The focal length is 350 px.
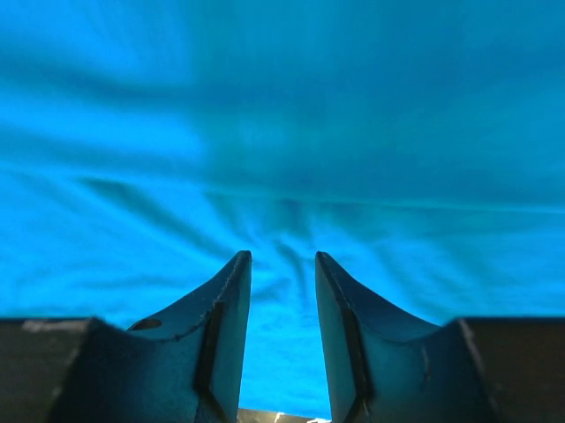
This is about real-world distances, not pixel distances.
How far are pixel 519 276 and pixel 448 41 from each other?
0.113 metres

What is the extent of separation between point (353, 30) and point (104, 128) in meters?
0.112

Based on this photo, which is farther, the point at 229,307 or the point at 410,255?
the point at 410,255

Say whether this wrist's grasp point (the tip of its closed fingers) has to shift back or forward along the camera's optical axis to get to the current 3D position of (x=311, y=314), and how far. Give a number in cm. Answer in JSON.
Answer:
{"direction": "forward", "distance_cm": 5.2}

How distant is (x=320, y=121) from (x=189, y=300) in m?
0.081

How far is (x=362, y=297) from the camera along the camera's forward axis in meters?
0.094

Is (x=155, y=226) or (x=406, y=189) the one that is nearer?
(x=406, y=189)

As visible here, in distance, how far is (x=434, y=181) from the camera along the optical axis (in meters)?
0.139

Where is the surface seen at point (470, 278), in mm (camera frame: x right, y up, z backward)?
(89, -30, -165)

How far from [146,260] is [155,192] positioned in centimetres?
5.2

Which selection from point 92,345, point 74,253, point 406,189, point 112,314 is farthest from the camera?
point 112,314

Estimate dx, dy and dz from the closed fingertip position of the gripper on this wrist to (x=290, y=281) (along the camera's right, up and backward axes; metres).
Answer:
(0.004, -0.017, -0.039)

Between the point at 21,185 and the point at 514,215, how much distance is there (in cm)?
23.9

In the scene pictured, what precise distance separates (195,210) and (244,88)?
0.222 ft

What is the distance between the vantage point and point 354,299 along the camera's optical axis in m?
0.092

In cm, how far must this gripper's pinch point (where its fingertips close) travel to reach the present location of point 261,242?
2.9

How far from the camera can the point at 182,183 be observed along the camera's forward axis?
163 millimetres

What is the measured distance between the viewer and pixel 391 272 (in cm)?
17.2

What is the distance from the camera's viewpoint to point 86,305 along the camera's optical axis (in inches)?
9.49

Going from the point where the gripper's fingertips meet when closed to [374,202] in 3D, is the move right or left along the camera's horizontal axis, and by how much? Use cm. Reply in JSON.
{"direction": "right", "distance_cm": 4.0}

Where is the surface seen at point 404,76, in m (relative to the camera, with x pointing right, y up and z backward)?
(0.041, 0.048, -0.118)

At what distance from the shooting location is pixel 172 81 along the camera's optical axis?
0.134 meters

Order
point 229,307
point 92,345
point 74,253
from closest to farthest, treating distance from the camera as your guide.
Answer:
point 92,345 → point 229,307 → point 74,253

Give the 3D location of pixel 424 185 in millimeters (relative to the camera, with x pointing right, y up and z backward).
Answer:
(56, 12, -140)

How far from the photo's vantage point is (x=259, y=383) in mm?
260

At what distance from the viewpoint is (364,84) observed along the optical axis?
122mm
